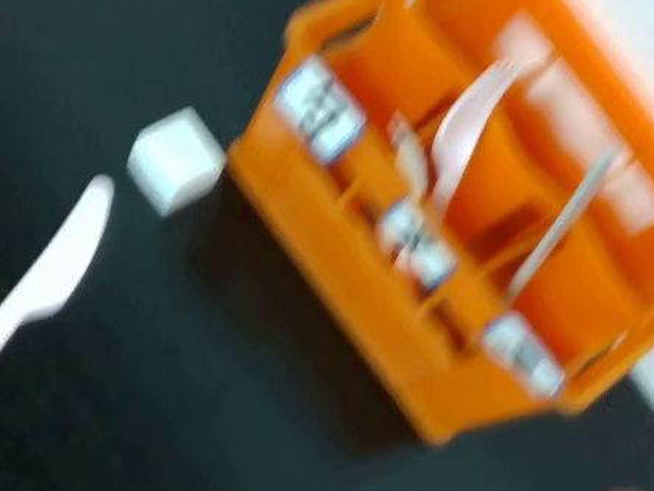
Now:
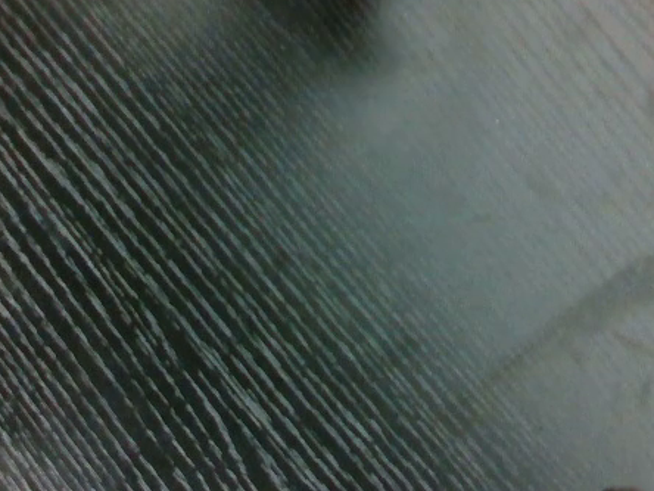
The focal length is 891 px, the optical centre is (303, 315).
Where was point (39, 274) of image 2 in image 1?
out of view
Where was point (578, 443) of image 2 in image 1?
out of view
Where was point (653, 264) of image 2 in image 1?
out of view
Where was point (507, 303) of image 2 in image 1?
out of view
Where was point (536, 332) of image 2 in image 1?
out of view
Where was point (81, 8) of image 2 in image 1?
out of view
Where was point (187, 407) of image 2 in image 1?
out of view
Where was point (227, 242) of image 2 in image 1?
out of view
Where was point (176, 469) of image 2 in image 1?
out of view
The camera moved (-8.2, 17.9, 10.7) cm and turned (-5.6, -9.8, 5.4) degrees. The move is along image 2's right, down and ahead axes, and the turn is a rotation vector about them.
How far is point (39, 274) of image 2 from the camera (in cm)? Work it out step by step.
In image 1: out of view, so can't triangulate
Estimated depth ≈ 28.6 cm
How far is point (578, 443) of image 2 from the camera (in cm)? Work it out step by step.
In image 1: out of view, so can't triangulate
Estimated depth ≈ 30.1 cm
